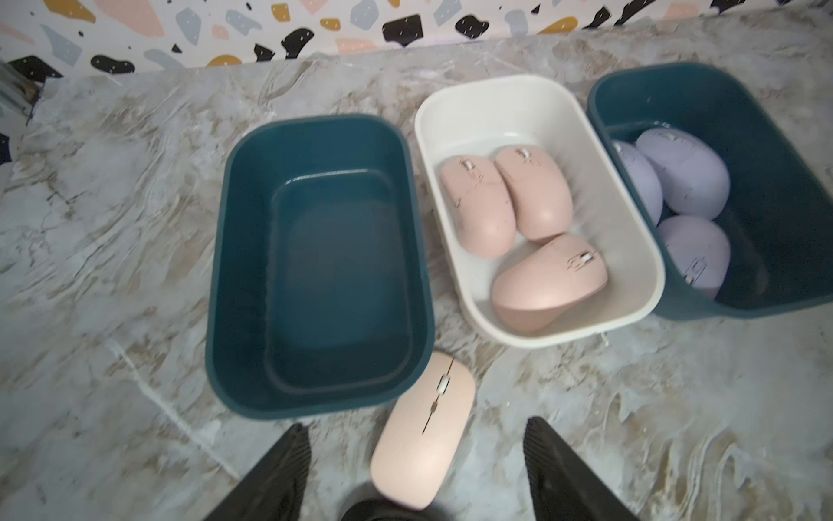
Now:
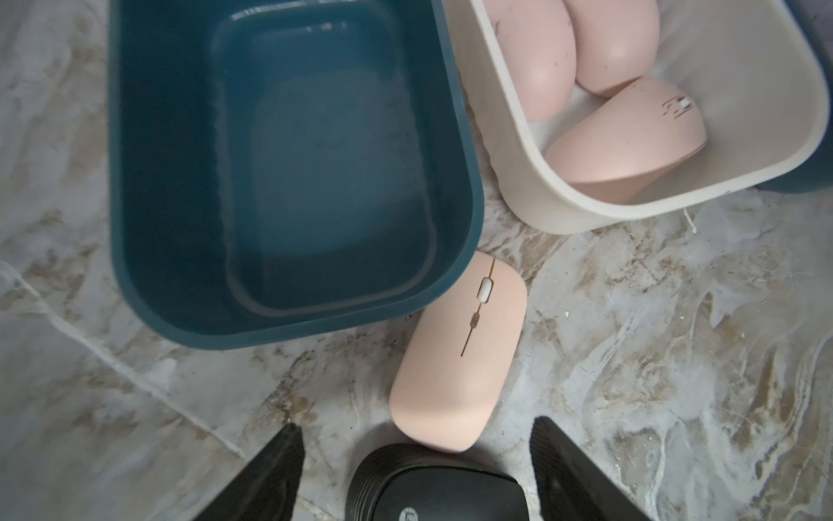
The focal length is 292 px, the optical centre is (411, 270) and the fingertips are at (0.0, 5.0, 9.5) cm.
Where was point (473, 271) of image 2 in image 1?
[435, 369]
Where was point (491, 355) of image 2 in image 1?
[444, 434]
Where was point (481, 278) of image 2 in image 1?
[441, 375]
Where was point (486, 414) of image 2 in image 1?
[439, 480]
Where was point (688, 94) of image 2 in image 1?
[594, 248]
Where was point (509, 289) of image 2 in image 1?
[461, 384]
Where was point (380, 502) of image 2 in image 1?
out of view
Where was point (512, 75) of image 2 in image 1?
[461, 234]
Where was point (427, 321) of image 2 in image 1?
[401, 405]
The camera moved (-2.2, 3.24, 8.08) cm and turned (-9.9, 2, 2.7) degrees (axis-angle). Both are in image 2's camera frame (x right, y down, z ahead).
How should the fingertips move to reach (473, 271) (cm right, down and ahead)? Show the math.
In image 1: (435, 369)
Lens distortion: small
Without the rotation = (435, 369) rotated by (9.9, -2, -2.7) degrees = (427, 314)
Shift in x = 427 - 473 = -46 px
Pixels from centre = 427 - 411 = 16 px
Depth = (focal length × move right - pixels from centre × move ahead) / shift = (292 × (-2.2) - 16 × 8.08) / (-46) = (-642.4 - 129.28) / (-46) = -771.68 / (-46) = 16.8 cm
Right of the camera = (x - centre x) × depth / focal length = (473 - 411) × 16.8 / 292 = 3.6 cm
Down from the camera = (y - centre y) × depth / focal length = (271 - 270) × 16.8 / 292 = 0.1 cm
Offset = (right, down, depth) - fingertips = (3.6, 0.1, 16.8) - (0.0, 5.0, 9.5) = (3.6, -4.9, 7.3) cm
If I closed now, would that point be between the fingertips? no
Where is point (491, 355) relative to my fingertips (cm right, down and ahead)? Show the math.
In image 1: (444, 434)
Lens distortion: small
Without the rotation = (444, 434) rotated by (9.9, -2, -2.7) degrees = (438, 371)
Shift in x = 438 - 491 = -53 px
Pixels from centre = 438 - 411 = 27 px
Depth = (focal length × move right - pixels from centre × move ahead) / shift = (292 × (-2.2) - 27 × 8.08) / (-53) = (-642.4 - 218.16) / (-53) = -860.56 / (-53) = 16.2 cm
Right of the camera ≈ 4.5 cm
Down from the camera ≈ 4.4 cm
Offset = (right, down, depth) - fingertips = (4.5, 4.4, 16.2) - (0.0, 5.0, 9.5) = (4.5, -0.6, 6.7) cm
If I closed now, would that point be between the fingertips? no
